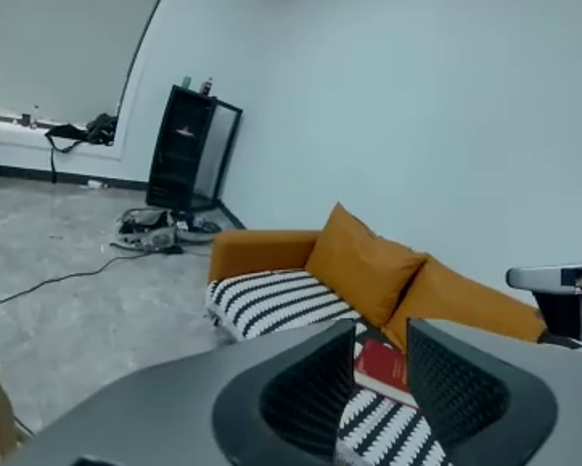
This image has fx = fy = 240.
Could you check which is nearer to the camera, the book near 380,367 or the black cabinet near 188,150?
The book
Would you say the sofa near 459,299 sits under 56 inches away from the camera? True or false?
True
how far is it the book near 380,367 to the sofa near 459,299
About 14.2 inches
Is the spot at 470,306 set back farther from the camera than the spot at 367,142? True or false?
False
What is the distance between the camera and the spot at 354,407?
About 22.8 inches
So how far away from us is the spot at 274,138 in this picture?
About 73.5 inches
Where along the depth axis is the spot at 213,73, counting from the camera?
About 82.9 inches
